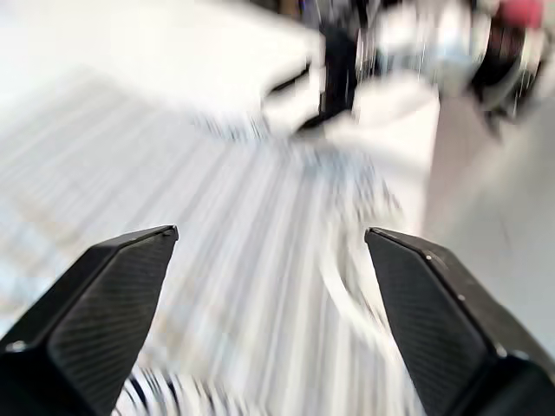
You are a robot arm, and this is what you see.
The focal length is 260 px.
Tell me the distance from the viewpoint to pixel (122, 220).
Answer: 25.0 centimeters.
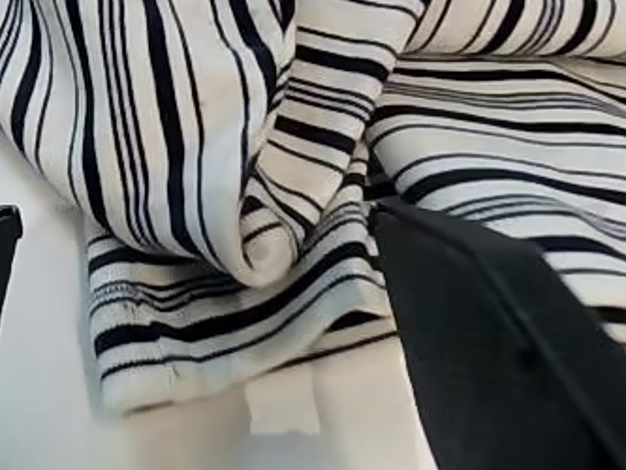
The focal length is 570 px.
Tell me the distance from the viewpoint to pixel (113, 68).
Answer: 11.6 centimeters.
